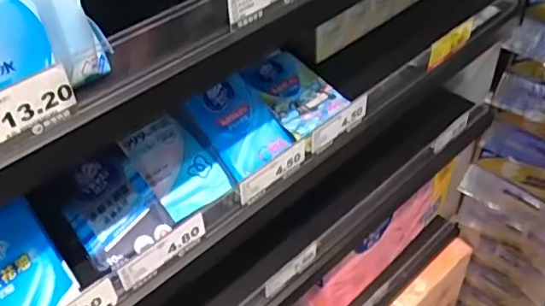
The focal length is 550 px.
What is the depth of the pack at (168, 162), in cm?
56.4
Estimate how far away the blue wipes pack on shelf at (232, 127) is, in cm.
57.9
